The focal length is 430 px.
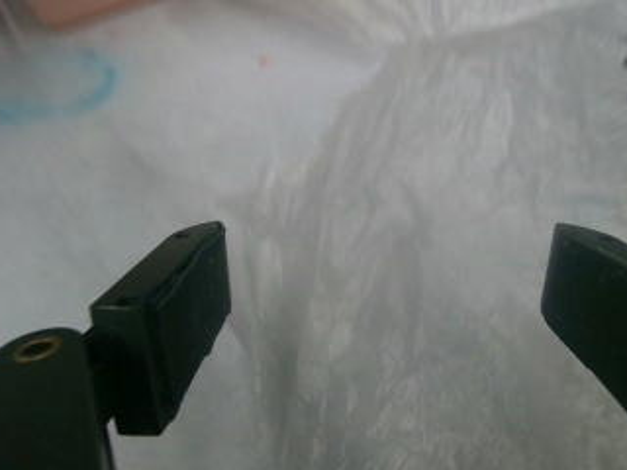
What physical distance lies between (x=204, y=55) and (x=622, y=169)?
0.525 ft

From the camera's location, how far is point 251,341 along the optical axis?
0.383 ft

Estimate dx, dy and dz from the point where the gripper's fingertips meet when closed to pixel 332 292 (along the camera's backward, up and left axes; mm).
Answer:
(-11, -10, 14)

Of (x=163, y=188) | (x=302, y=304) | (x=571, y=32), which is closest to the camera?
(x=302, y=304)

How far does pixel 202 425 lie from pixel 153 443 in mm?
12

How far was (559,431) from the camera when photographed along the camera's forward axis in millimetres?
99

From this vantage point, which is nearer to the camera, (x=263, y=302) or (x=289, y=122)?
(x=263, y=302)

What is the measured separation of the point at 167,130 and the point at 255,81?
3.8cm

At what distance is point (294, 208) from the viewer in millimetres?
137

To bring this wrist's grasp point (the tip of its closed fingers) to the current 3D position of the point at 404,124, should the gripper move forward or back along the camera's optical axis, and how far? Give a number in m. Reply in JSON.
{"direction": "forward", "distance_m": 0.040}

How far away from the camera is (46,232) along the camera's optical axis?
0.453 feet

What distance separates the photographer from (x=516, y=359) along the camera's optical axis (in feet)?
0.355

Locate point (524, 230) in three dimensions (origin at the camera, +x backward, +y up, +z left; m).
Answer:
(-0.124, 0.001, -0.064)

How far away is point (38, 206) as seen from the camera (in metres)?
0.143

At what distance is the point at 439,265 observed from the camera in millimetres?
123

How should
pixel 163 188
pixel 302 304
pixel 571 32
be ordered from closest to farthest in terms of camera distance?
pixel 302 304 → pixel 163 188 → pixel 571 32

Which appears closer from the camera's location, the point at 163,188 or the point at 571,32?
the point at 163,188

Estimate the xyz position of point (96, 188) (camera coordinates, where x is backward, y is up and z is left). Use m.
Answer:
(-0.145, 0.015, 0.070)

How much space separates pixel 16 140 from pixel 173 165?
0.058m

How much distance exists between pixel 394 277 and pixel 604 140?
9.2cm

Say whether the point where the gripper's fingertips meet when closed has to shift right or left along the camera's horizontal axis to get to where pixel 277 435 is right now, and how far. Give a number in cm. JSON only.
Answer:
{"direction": "left", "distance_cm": 2.8}

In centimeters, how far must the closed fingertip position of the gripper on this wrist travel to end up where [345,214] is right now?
2.8

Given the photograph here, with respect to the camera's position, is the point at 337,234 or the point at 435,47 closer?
the point at 337,234

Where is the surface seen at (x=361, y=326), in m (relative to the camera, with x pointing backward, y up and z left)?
(-0.116, -0.025, -0.013)

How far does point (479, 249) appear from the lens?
0.404ft

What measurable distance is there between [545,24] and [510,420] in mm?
159

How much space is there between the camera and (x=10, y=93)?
16.8 cm
